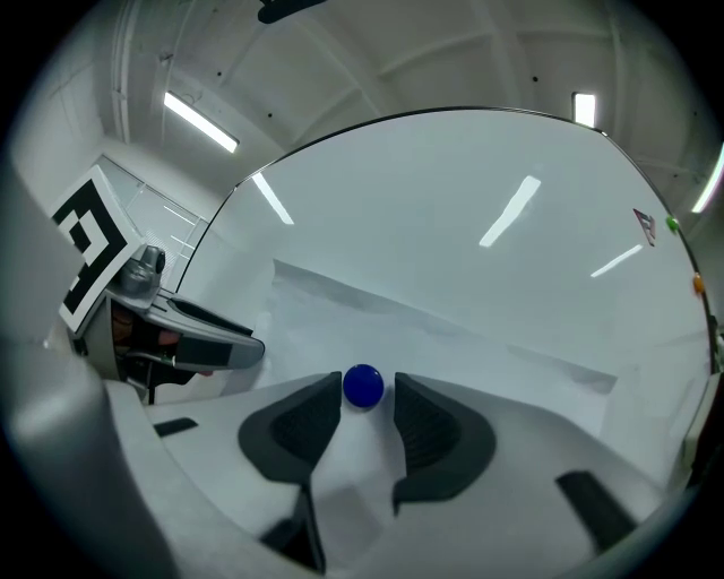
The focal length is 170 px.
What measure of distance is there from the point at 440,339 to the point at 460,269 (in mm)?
55

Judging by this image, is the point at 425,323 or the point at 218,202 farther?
the point at 218,202

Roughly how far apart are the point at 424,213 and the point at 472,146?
15.9cm

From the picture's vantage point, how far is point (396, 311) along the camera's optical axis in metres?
0.12

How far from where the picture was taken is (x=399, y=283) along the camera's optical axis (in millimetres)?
132

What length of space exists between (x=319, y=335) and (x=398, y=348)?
0.07 metres

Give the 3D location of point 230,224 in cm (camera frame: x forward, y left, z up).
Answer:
(36.4, 34.9, 16.8)

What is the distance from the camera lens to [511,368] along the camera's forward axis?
80 mm

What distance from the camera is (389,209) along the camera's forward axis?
0.17 metres

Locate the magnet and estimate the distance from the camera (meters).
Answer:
(362, 386), 0.116 meters

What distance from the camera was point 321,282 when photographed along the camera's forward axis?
6.21 inches

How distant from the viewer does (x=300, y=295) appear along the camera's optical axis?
16.0 cm

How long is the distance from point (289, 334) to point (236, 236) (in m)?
0.29

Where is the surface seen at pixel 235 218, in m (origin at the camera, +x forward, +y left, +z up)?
(0.363, 0.330, 0.181)

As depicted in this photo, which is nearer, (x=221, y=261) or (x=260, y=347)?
(x=260, y=347)

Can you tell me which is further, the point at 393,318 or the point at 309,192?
the point at 309,192

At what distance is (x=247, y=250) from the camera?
0.832ft

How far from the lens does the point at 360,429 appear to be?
0.318ft
